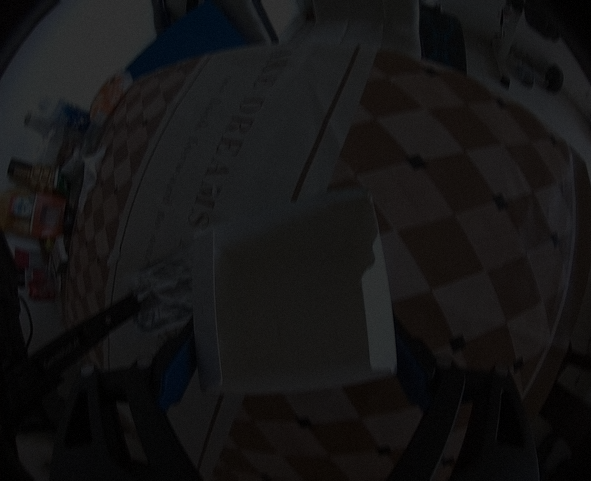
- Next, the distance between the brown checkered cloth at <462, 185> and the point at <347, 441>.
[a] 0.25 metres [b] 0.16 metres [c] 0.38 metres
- [a] 0.25 metres
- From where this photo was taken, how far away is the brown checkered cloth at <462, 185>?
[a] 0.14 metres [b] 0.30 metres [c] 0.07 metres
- [a] 0.14 metres
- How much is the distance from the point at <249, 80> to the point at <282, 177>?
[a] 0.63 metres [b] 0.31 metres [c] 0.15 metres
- [c] 0.15 metres
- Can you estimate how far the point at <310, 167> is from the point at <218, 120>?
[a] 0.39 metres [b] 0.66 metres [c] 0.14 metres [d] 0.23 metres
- [c] 0.14 metres
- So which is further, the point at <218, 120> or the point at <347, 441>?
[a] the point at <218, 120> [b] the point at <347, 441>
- [a] the point at <218, 120>
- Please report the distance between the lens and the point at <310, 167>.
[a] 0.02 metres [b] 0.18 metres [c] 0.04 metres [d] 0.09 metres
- [b] 0.18 metres
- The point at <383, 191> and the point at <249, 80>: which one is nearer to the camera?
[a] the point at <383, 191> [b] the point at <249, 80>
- [a] the point at <383, 191>
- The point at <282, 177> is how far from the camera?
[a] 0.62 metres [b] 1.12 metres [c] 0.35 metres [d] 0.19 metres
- [d] 0.19 metres
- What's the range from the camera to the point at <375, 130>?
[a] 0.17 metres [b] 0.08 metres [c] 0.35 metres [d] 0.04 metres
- [a] 0.17 metres
